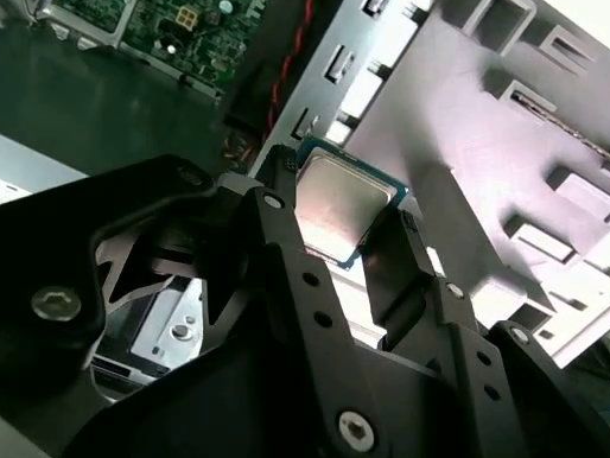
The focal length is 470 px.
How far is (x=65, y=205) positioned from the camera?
84 mm

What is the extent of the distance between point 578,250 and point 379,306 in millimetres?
305

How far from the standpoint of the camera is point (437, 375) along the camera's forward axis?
9.1 centimetres

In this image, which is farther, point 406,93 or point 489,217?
point 489,217

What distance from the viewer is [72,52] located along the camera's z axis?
26.1 centimetres

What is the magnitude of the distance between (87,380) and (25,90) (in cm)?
18.6

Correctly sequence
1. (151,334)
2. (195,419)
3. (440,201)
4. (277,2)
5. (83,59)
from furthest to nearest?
(440,201) > (83,59) > (151,334) > (277,2) > (195,419)

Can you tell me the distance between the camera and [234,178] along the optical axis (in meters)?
0.129

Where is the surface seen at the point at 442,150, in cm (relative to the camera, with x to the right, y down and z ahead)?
(9.7, -5.6, 33.4)

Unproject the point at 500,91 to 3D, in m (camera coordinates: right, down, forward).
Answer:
(0.122, -0.086, 0.293)

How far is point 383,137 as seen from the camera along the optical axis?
1.082 ft

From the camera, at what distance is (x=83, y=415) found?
6.3cm

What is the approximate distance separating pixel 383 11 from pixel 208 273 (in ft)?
0.296

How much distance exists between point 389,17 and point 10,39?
0.665 ft

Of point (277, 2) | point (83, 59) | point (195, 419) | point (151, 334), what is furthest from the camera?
point (83, 59)

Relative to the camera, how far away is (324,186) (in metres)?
0.148

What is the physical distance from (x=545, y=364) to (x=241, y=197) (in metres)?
0.082

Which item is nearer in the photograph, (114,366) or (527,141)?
(114,366)

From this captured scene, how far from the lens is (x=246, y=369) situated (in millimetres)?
73

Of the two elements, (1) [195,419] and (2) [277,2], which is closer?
(1) [195,419]

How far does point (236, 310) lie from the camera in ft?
0.316

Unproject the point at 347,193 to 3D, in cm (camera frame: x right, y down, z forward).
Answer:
(1.3, -1.1, 15.0)

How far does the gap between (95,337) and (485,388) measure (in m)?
0.067
